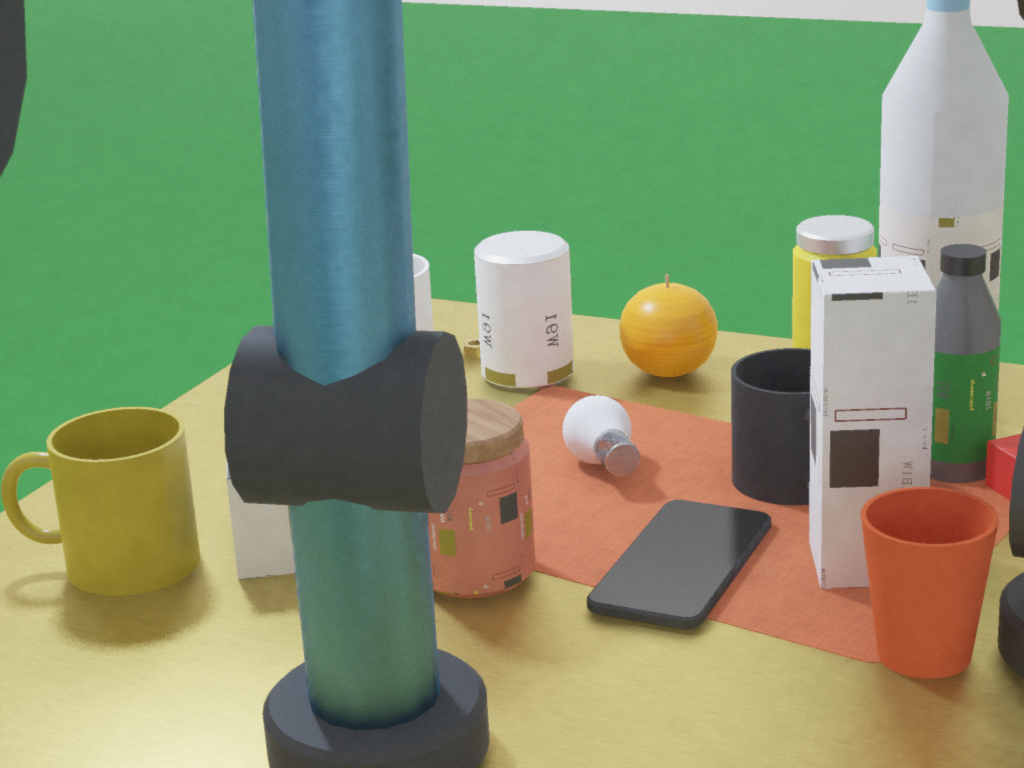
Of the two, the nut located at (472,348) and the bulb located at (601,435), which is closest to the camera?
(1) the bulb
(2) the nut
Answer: 1
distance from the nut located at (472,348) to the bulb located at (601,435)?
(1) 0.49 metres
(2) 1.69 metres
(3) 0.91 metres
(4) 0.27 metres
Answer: 4
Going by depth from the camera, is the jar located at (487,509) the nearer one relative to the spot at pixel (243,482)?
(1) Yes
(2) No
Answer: 2
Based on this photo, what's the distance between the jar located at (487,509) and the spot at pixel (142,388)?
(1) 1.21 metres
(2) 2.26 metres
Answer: 2
